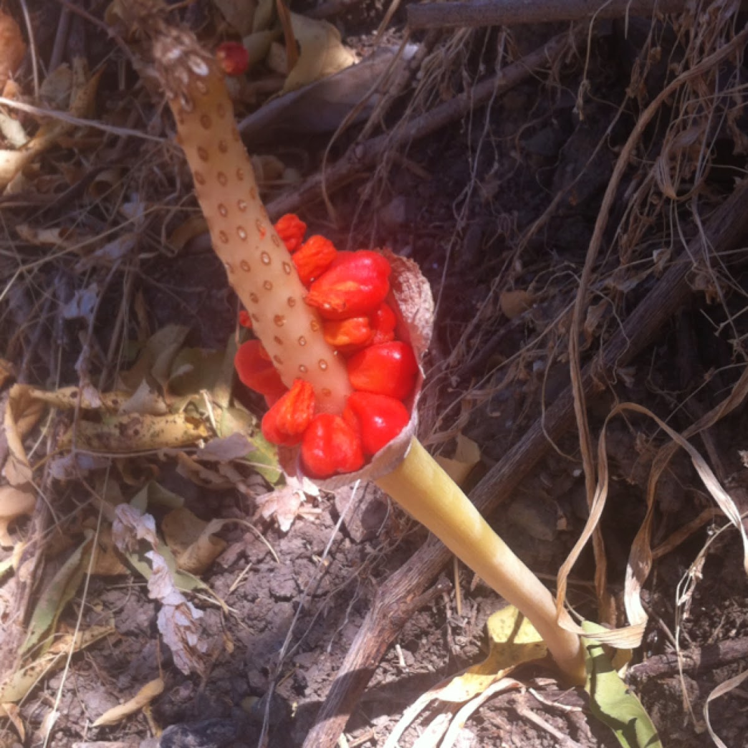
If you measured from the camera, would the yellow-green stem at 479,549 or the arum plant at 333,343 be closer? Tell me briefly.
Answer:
The arum plant is closest.
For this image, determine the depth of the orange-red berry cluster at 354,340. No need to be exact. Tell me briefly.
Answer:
It's 0.28 m away.
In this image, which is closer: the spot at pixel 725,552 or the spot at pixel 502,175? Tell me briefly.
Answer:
The spot at pixel 725,552 is closer to the camera.
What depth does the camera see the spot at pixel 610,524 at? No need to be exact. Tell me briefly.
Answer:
Roughly 0.42 m.
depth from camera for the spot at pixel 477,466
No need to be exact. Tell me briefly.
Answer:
The depth is 0.43 m.
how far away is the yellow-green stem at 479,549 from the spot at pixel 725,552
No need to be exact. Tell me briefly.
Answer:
approx 0.10 m
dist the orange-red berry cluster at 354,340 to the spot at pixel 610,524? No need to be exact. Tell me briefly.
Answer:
Somewhere around 0.18 m.
